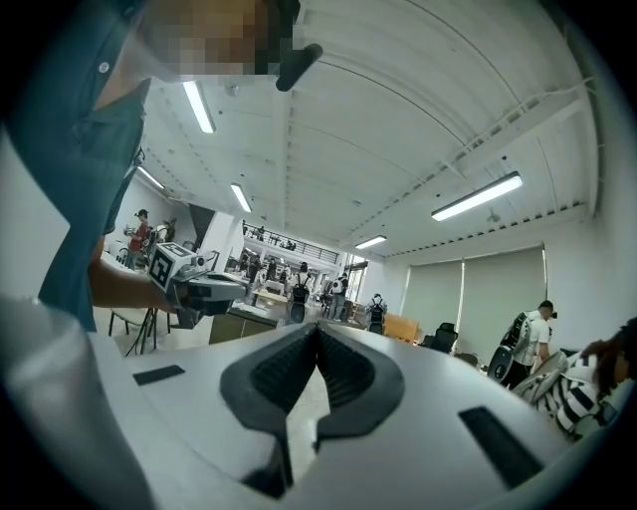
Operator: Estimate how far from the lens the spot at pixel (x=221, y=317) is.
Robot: around 156.1 cm
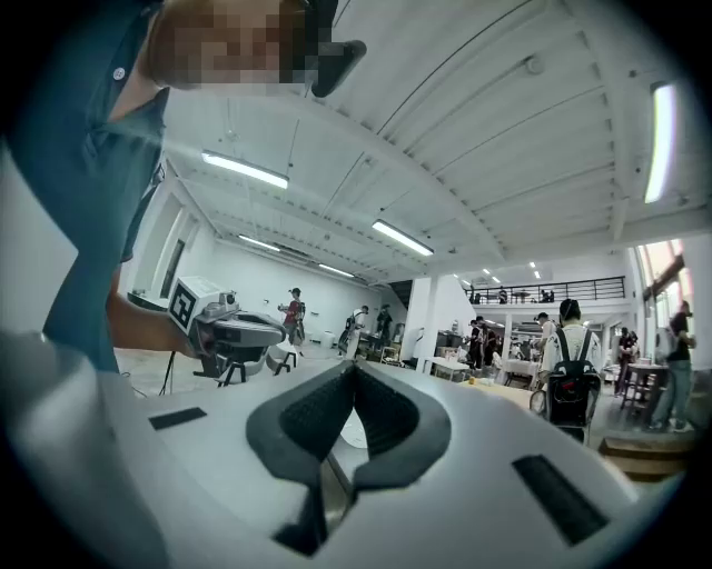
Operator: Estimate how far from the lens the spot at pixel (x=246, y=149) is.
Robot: around 156.5 cm
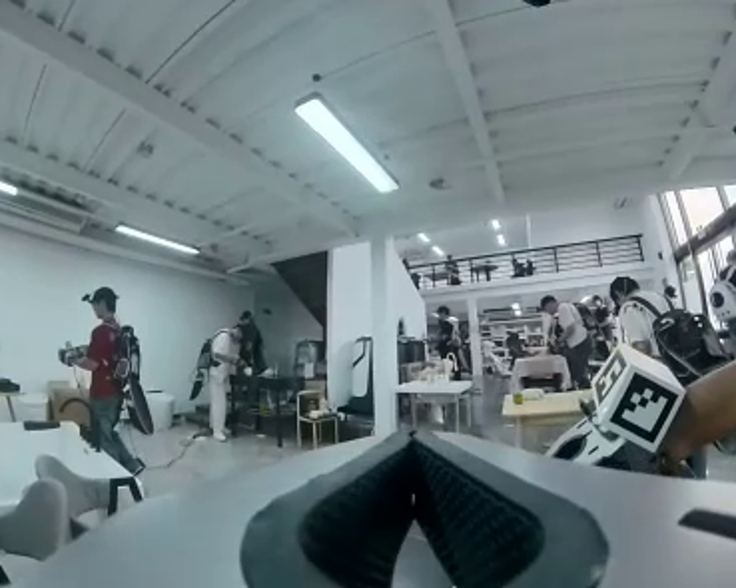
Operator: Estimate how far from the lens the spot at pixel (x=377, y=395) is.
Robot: around 347.4 cm
